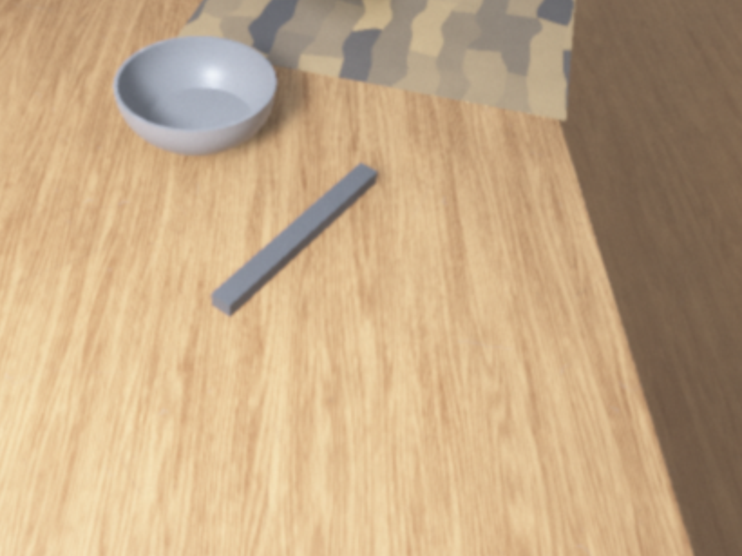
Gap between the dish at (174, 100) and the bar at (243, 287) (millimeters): 76
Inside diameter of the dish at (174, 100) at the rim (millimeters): 117
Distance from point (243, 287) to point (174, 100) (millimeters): 215
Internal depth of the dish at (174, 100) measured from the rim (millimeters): 37
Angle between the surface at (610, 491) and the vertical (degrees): 90
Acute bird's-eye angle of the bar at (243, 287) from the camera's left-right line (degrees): 55
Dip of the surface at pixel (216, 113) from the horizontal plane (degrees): 0
